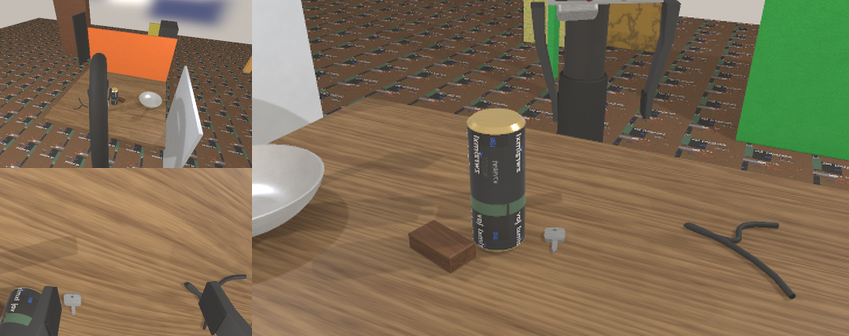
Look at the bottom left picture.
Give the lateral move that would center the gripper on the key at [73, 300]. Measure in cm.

5.8 cm left

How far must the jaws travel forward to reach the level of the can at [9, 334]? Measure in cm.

1.5 cm

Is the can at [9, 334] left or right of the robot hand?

left

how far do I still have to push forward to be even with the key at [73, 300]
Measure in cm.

8.6 cm

